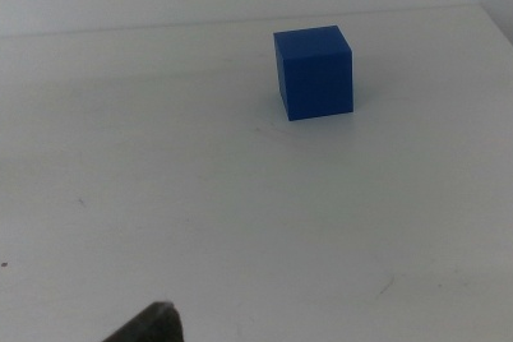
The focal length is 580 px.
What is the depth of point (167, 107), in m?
0.473
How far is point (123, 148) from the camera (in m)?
0.425
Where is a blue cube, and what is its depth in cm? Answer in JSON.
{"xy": [314, 72], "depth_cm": 42.5}
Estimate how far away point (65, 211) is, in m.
0.368
